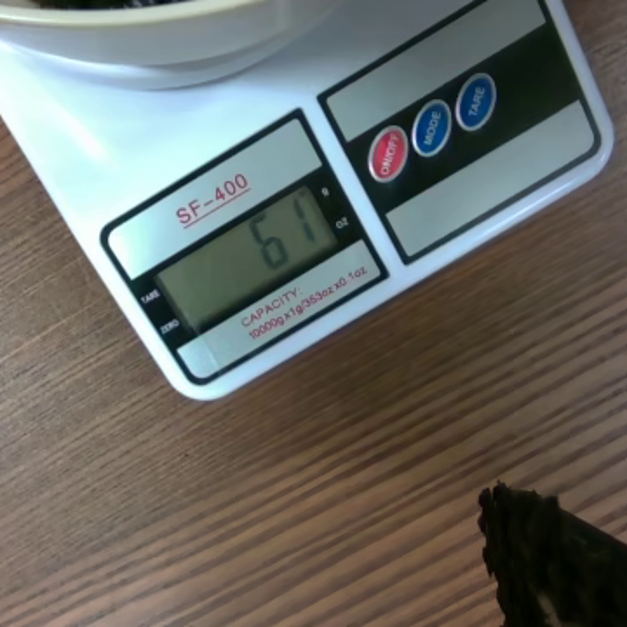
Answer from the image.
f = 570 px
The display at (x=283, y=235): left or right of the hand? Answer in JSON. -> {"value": "right"}
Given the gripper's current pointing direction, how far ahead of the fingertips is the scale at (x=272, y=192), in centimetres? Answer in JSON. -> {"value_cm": 9.0}
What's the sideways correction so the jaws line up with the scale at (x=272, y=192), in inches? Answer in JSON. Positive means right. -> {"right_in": 0.4}
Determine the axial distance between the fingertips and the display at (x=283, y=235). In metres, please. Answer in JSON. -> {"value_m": 0.087}
